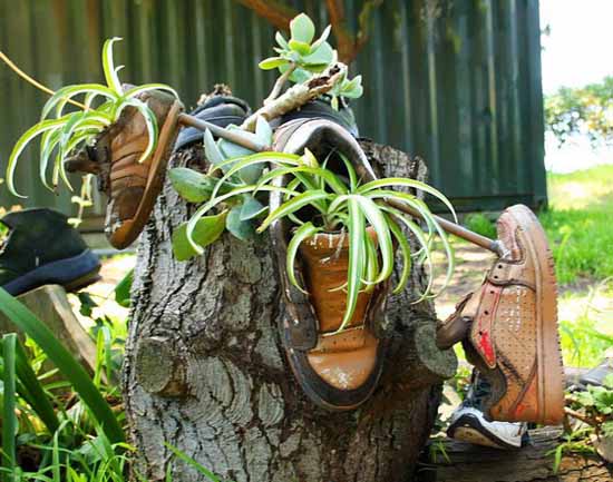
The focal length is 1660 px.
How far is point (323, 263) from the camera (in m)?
1.626
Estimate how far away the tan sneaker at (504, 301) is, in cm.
164.8
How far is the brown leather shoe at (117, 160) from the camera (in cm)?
172.9
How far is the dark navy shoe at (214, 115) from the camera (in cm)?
184.8
